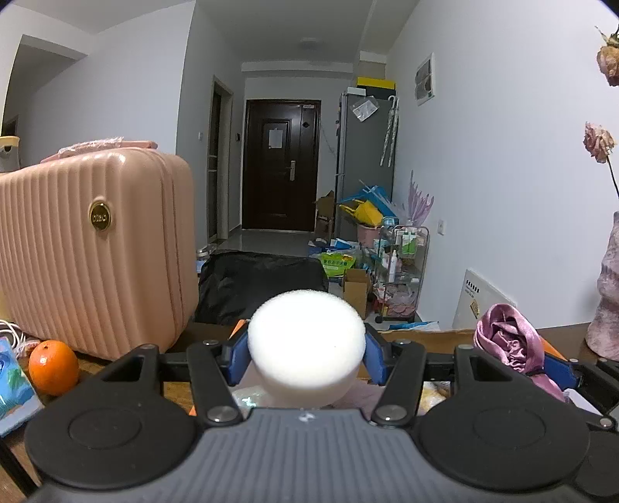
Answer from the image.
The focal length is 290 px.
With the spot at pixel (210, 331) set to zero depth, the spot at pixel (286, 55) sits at 305.4cm.
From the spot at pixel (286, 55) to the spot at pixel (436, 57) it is 279.4cm.
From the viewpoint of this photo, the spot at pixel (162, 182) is 25.1cm away.
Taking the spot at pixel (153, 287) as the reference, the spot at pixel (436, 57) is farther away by 120.7cm.
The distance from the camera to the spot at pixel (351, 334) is 12.2cm.
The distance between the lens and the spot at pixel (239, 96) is 386.1cm.
